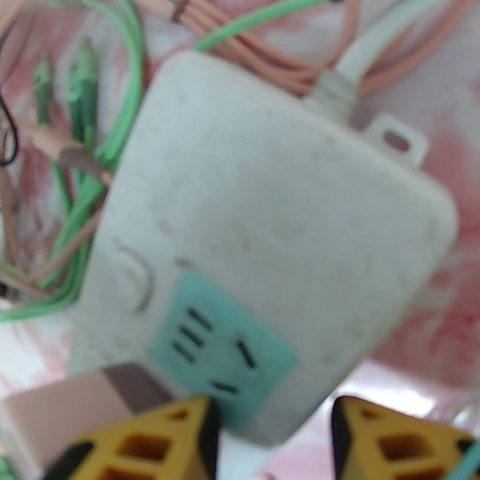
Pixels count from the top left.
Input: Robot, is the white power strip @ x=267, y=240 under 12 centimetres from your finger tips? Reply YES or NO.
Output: YES.
